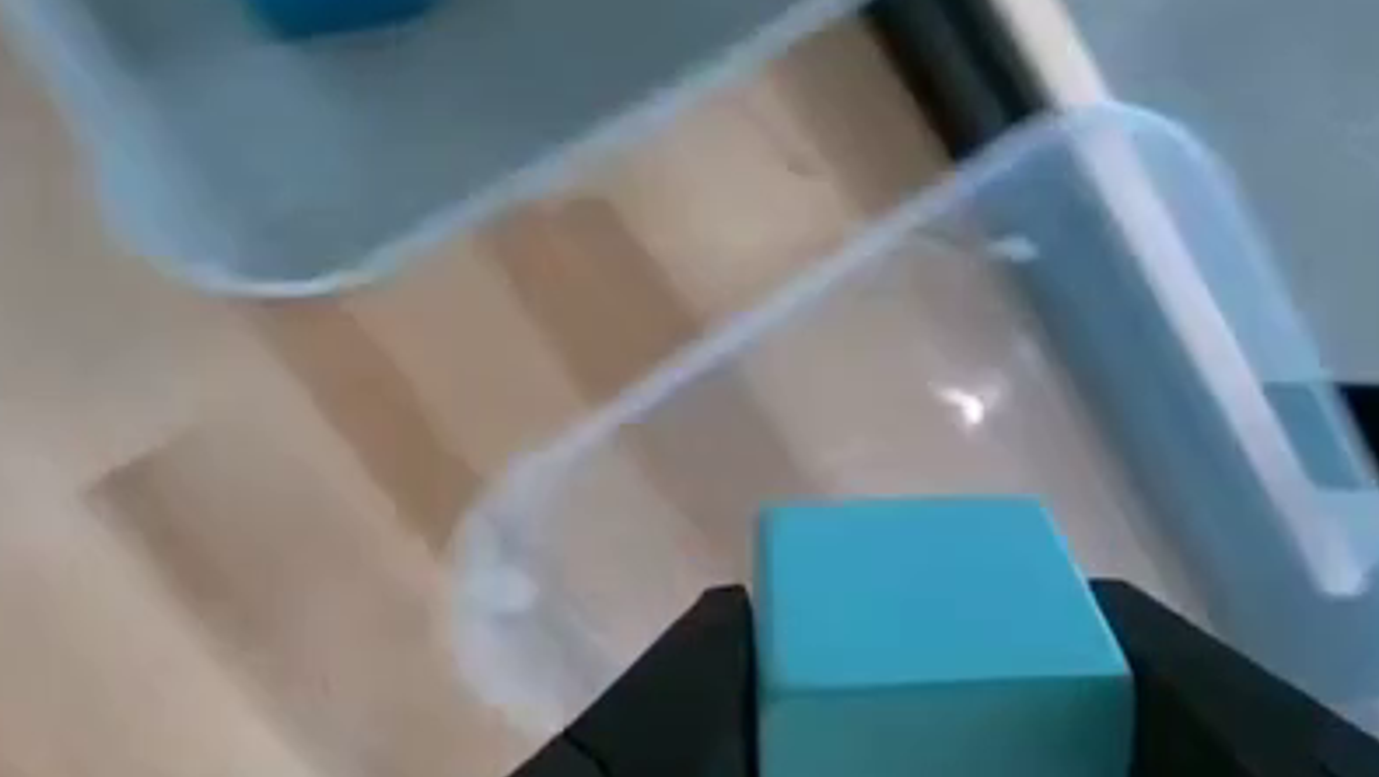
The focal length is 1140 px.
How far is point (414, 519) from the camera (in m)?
0.232
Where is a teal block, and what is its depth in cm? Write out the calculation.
Position in the image: (946, 701)
Edges: (762, 735), (1133, 728)
Apparent size = sqrt((1133 - 762)^2 + (735 - 728)^2) = 371 px
True size ≈ 2.8 cm
Depth = focal length * true size / apparent size = 1140 * 2.8 / 371 = 8.6 cm
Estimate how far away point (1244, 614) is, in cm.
28.2
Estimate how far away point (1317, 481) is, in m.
0.241
